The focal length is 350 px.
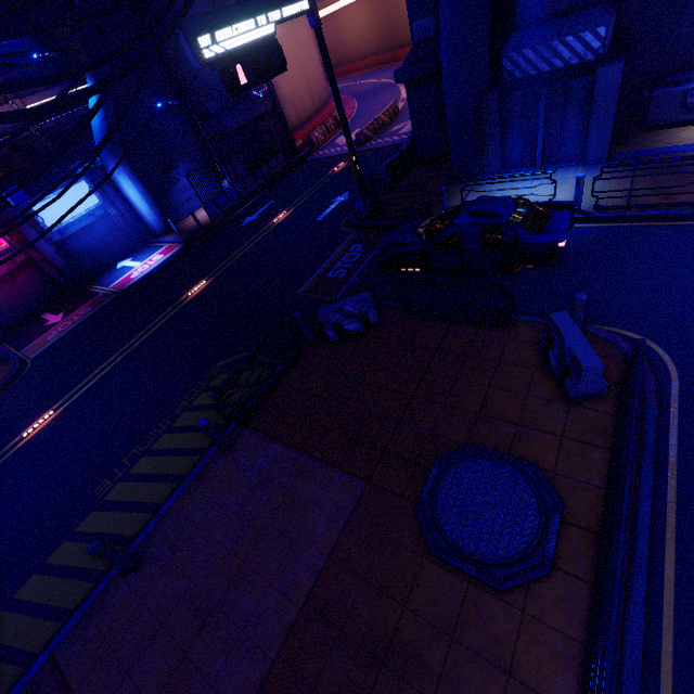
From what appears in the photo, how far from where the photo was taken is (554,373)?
6742 mm

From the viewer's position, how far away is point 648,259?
8398 mm

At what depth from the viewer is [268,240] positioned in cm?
1703

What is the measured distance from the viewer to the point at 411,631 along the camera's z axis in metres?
4.77

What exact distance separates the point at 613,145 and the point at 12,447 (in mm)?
23056

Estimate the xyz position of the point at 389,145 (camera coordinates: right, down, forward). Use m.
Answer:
(2.66, -12.47, 21.52)

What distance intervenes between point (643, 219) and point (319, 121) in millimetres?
27741

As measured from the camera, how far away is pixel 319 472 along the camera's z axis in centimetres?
694

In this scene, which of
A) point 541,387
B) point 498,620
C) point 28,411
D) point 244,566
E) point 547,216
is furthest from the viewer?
point 28,411

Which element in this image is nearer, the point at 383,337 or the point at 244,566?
the point at 244,566

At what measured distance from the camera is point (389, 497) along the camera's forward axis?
615cm

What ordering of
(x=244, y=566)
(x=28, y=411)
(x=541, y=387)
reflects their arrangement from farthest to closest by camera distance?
(x=28, y=411) > (x=541, y=387) > (x=244, y=566)

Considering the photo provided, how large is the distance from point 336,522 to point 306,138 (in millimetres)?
29987

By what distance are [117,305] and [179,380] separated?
923 cm

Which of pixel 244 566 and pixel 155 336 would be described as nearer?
pixel 244 566

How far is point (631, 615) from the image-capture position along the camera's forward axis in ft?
13.9

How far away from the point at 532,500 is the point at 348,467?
3188 mm

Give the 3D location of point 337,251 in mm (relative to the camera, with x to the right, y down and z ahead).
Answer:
(-369, -3839, 13883)

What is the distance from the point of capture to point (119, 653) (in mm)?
5746

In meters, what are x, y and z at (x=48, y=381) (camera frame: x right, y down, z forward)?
(-11.93, 1.36, 13.86)

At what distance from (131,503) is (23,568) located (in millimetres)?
2614

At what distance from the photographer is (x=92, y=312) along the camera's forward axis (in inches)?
693

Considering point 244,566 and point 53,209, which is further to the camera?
point 53,209
